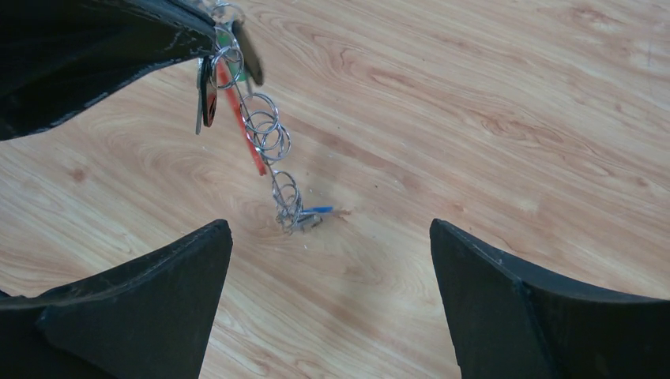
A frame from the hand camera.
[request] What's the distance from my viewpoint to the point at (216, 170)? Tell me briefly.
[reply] Roughly 333 millimeters from the viewpoint.
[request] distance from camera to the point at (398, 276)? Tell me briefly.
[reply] 298 millimeters, roughly.
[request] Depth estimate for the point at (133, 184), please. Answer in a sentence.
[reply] The point at (133, 184) sits about 329 millimeters away.
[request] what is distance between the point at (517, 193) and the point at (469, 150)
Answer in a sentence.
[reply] It's about 60 millimeters.
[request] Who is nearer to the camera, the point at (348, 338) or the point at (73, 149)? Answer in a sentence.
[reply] Pretty sure it's the point at (348, 338).
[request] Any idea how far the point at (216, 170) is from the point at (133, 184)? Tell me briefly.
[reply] Straight line: 82 millimeters.
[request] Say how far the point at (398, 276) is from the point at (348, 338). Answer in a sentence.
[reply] My estimate is 67 millimeters.
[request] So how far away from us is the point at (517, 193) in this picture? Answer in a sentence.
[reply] It's about 323 millimeters away.
